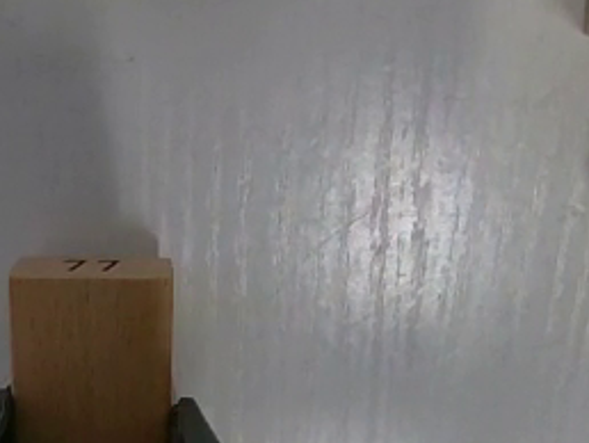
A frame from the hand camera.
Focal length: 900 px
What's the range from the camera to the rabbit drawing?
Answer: rabbit drawing not found
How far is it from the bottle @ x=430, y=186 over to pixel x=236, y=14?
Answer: not in the image
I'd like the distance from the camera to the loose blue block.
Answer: no loose blue block in this image
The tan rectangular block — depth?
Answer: 0.130 m
